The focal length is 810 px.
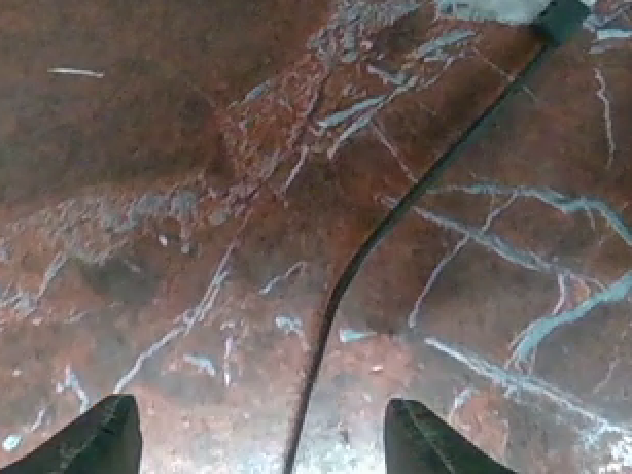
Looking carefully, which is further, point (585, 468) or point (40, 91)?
point (585, 468)

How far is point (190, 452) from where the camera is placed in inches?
6.76

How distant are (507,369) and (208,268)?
0.211 ft

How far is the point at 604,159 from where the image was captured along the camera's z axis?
154 mm

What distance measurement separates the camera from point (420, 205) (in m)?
0.157

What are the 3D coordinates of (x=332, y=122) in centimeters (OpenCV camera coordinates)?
(0.3, -2.1, 15.2)

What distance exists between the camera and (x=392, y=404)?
150 millimetres

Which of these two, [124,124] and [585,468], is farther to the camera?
[585,468]

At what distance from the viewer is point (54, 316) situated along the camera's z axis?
0.163 m

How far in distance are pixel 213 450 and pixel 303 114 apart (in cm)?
7.4

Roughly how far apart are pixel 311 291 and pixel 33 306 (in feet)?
0.187

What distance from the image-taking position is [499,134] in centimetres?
15.3

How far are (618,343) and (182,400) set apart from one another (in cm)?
9.0

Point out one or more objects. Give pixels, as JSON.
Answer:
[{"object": "thin black zip tie", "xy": [320, 345]}]

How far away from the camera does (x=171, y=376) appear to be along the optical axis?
0.167m

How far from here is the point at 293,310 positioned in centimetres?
16.3

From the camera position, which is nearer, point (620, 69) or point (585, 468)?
point (620, 69)

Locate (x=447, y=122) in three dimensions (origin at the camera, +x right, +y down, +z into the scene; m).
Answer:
(0.024, -0.021, 0.152)
